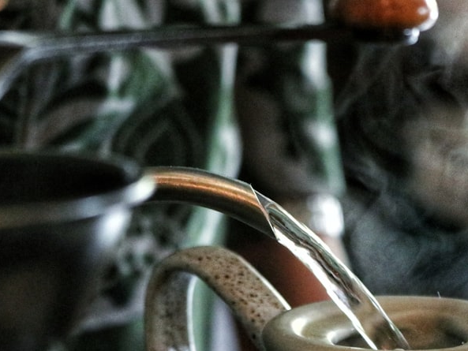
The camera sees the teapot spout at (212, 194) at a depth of 51.7 cm.
